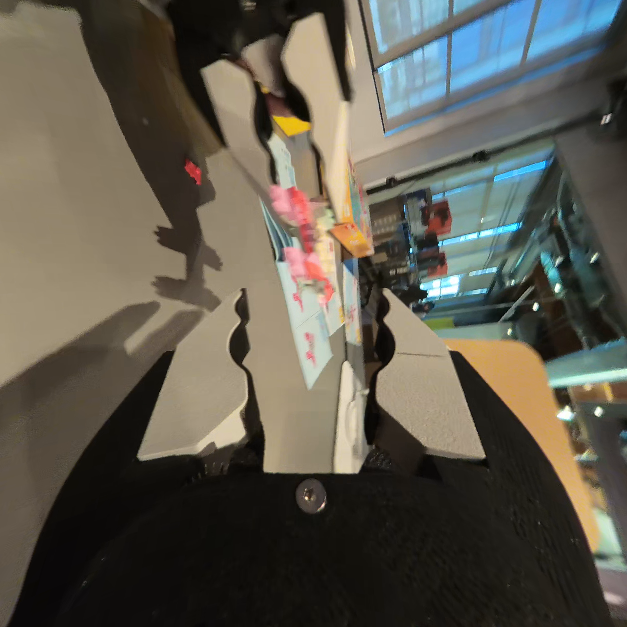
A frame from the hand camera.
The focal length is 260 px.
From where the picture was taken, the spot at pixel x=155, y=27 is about 9 in away.
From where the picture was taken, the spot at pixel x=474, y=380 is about 3 in away.
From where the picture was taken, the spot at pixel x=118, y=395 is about 6 in away.
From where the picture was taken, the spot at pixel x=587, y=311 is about 138 in away.
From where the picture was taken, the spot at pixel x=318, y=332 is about 18 in away.
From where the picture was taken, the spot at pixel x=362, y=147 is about 132 in away.
